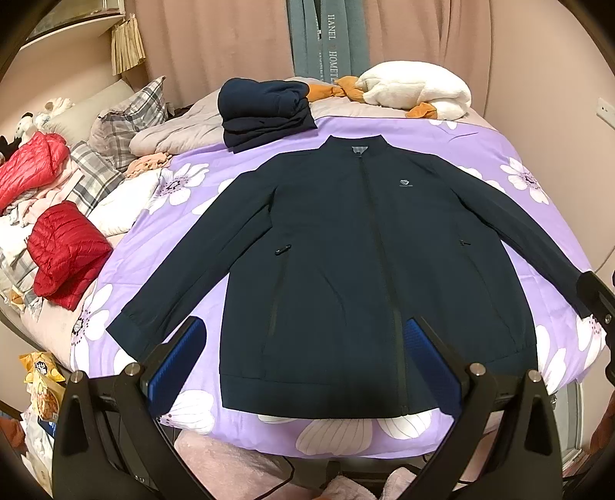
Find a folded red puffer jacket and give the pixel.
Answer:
(67, 258)

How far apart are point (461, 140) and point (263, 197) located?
70.7 centimetres

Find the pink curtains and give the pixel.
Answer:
(215, 42)

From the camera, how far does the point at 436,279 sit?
13.12 inches

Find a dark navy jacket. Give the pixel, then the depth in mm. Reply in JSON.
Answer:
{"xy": [345, 261], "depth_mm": 377}

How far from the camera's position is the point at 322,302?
0.333m

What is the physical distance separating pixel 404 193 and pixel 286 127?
44.2 cm

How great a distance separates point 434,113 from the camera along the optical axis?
26.98 inches

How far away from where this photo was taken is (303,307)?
33.0 cm

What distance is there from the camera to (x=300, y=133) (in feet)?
2.342

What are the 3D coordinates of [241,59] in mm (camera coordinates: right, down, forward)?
(-404, -1167, 1050)

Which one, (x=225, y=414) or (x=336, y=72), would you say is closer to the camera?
(x=225, y=414)

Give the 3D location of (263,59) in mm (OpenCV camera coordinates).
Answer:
(-267, -1154, 1057)

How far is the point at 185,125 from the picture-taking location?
825mm

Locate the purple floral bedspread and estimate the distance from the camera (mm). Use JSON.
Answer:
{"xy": [481, 154], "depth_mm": 605}

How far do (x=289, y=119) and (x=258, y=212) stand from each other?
42.2cm

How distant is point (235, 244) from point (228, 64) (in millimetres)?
1370

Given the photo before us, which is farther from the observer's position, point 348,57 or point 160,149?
point 348,57

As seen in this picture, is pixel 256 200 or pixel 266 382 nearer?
pixel 266 382

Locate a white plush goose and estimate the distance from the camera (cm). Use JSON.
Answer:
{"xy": [414, 92], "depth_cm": 67.4}

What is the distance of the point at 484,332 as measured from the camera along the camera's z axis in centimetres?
26.2

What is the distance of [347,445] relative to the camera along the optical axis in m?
0.215
